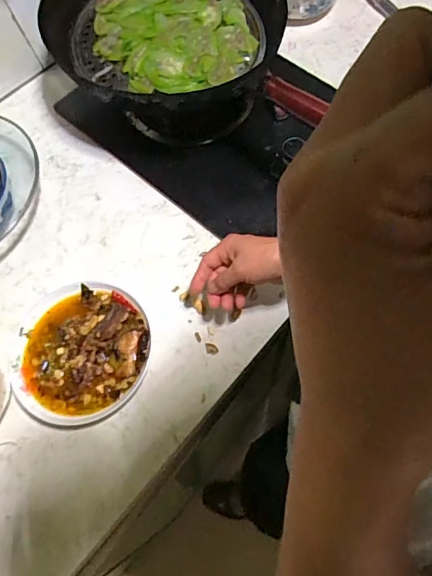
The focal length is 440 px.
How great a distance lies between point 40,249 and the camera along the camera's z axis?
632 millimetres

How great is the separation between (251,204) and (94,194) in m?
0.23

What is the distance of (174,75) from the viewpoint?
573mm

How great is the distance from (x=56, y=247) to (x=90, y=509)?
1.069 feet

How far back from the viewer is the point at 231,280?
494 mm

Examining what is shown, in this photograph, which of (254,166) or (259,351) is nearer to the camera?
(259,351)

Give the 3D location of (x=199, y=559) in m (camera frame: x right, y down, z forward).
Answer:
(-0.031, 0.646, 1.157)

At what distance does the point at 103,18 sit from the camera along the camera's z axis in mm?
612

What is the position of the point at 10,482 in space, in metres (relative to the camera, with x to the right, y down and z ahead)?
(-0.221, 0.209, 0.540)

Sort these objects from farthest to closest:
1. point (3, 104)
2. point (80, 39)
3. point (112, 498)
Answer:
point (3, 104) > point (80, 39) > point (112, 498)

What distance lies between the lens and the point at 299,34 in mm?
732

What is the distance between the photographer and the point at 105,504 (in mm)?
520

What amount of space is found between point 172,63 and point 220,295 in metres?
0.32

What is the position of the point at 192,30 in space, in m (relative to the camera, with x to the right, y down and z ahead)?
(-0.031, -0.368, 0.597)

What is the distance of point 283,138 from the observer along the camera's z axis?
645 millimetres

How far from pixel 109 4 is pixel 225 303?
1.542 feet

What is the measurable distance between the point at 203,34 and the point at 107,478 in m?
0.58

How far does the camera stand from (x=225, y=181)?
646mm

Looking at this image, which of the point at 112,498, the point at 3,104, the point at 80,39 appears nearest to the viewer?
the point at 112,498

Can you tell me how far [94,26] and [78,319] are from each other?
1.334 feet

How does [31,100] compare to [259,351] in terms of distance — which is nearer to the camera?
[259,351]

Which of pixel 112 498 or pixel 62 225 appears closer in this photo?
pixel 112 498

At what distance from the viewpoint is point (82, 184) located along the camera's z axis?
0.67 meters
